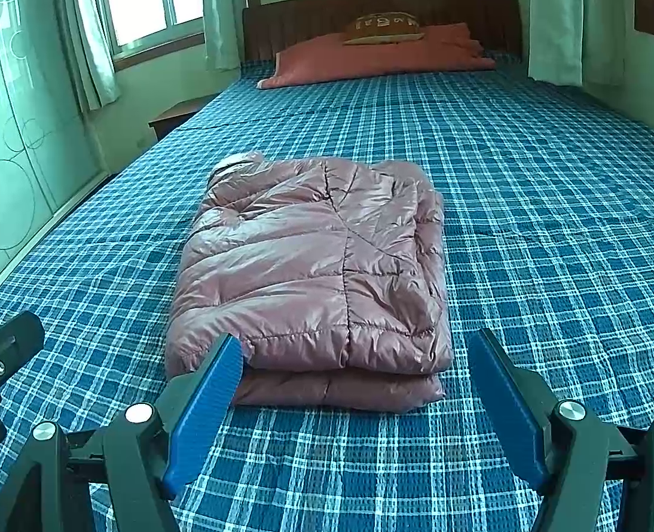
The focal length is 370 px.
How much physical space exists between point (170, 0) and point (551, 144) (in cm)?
236.2

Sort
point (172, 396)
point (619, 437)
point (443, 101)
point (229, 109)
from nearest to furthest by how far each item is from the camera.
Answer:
point (619, 437) → point (172, 396) → point (443, 101) → point (229, 109)

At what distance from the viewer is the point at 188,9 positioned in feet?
5.960

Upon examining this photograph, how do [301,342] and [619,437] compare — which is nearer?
[619,437]

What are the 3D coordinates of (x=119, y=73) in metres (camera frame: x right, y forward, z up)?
(-1.436, 1.971, 1.256)

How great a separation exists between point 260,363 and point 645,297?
0.449 m

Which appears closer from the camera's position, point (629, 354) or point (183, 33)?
point (629, 354)

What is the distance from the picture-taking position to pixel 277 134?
0.894 metres

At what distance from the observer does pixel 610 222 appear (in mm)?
447

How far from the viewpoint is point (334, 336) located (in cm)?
29.2

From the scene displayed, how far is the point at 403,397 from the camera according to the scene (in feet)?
0.973

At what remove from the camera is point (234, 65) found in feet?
5.841

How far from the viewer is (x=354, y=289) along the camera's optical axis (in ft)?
1.080

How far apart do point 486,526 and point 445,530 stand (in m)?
0.032

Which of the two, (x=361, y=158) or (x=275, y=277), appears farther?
(x=361, y=158)

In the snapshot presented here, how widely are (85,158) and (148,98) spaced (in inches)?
25.64

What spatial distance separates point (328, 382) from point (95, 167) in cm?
273.9

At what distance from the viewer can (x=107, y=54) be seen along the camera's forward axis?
72.46 inches

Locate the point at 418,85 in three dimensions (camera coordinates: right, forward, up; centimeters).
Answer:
(30.1, 112.2, 61.1)

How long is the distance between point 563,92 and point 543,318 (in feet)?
3.616

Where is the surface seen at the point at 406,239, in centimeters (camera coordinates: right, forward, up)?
(8.3, 38.2, 2.7)

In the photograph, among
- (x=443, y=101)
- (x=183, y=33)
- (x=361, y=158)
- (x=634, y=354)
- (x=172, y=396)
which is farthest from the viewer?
(x=183, y=33)

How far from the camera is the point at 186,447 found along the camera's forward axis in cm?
8.2
